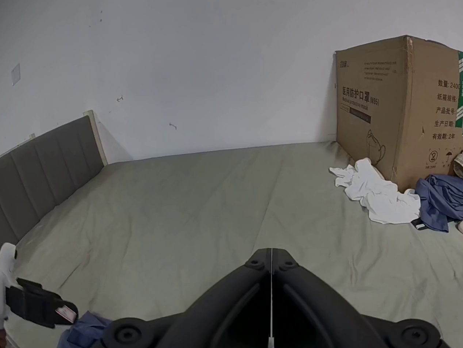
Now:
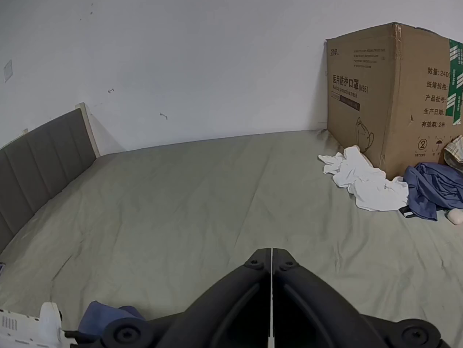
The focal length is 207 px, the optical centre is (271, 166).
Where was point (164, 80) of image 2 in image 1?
[174, 90]
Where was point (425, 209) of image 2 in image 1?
[437, 221]
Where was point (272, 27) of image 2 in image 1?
[282, 38]
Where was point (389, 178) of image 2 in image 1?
[401, 190]
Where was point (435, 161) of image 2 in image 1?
[445, 173]
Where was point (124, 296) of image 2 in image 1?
[135, 309]
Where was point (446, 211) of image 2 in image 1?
[456, 223]
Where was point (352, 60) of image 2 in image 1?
[363, 73]
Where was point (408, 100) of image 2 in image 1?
[420, 112]
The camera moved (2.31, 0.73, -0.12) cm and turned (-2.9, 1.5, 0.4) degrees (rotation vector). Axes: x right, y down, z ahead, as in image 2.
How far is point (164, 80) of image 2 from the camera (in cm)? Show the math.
In image 1: (174, 90)
Lens distortion: too large to triangulate
Estimated depth ≈ 97.7 cm
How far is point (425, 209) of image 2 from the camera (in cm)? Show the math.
In image 1: (437, 221)
Lens distortion: too large to triangulate
Estimated depth ≈ 46.7 cm
